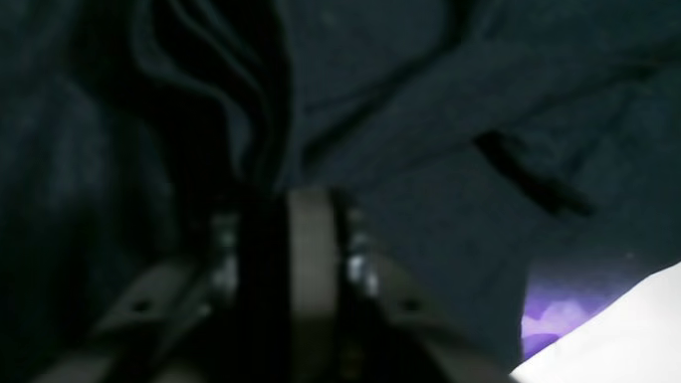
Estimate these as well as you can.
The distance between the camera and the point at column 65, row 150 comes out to 0.117 meters.
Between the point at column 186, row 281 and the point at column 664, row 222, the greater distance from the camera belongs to the point at column 664, row 222.
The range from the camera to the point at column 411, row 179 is 0.176 meters.
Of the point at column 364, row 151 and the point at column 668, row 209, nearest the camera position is the point at column 364, row 151.
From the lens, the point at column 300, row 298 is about 0.091 meters away.
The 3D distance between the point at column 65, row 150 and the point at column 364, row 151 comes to 0.081 meters.
